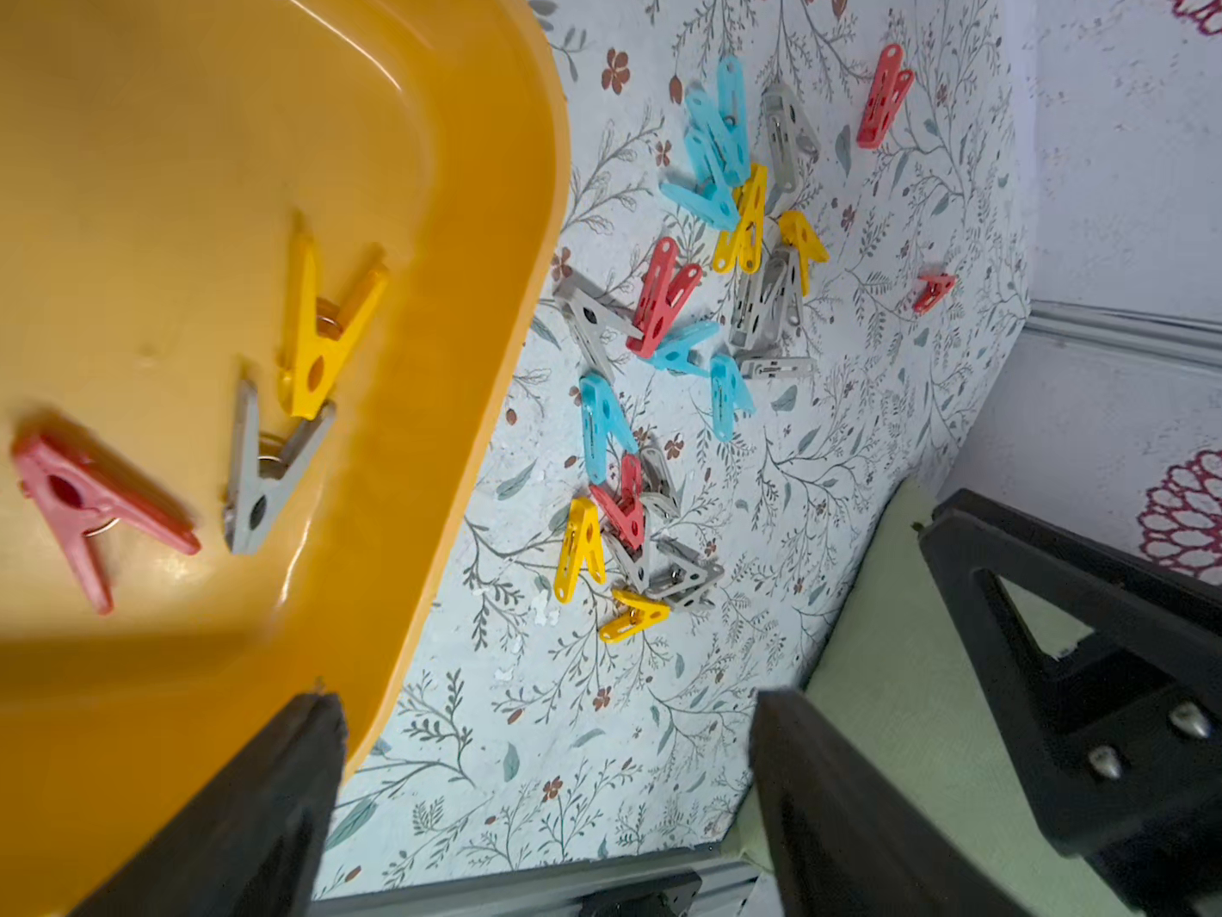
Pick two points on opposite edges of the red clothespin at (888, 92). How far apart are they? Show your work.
Physical span ≈ 6.7 cm
Edges: (872, 148), (902, 49)
Span in the image = √((902 − 872)² + (148 − 49)²) = 103 px
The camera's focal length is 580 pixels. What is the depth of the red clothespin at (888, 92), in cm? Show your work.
Depth = focal length × physical span / span in the image = 580 × 6.7 / 103 = 37.7 cm
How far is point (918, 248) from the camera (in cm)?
49.6
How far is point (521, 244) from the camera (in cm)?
17.9
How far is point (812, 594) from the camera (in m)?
0.57
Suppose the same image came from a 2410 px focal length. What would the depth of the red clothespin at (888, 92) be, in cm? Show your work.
Depth = focal length × physical span / span in the image = 2410 × 6.7 / 103 = 156.8 cm
